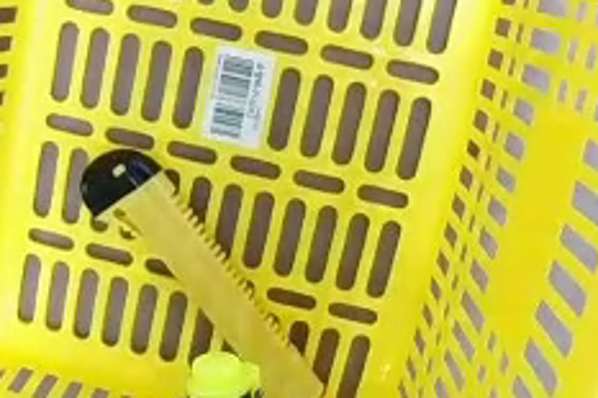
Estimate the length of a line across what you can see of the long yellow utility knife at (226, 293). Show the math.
Real size ≈ 14.5 cm
Endpoints: (95, 158), (320, 390)
Size in pixels = sqrt((320 - 95)^2 + (390 - 158)^2) = 323 px
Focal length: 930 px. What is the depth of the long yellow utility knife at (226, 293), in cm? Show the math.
Depth = focal length * real size / size in pixels = 930 * 14.5 / 323 = 41.7 cm
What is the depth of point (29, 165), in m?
0.415
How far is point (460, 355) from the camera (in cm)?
32.0
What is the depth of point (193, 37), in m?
0.387
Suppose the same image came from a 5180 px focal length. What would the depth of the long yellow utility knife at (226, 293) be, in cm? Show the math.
Depth = focal length * real size / size in pixels = 5180 * 14.5 / 323 = 232.5 cm
